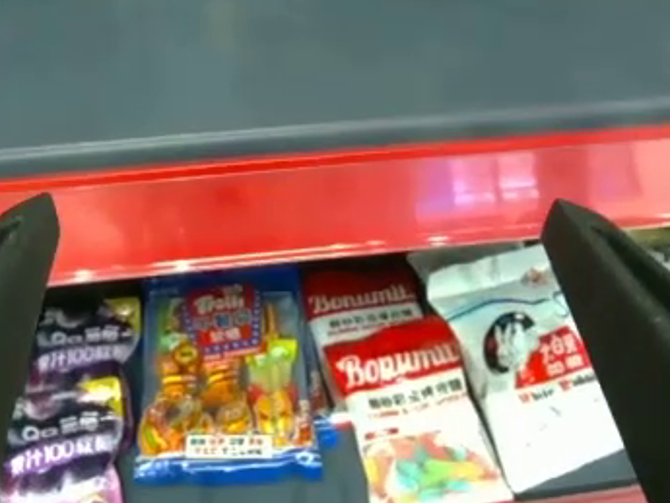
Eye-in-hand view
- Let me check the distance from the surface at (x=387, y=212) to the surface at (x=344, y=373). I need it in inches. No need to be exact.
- 15 in
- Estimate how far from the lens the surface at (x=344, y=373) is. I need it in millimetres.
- 592 mm
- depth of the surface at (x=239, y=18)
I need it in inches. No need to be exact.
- 11 in
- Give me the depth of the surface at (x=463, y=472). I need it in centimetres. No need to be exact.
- 57 cm
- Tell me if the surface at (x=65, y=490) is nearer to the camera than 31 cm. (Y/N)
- N
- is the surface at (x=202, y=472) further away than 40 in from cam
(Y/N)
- N
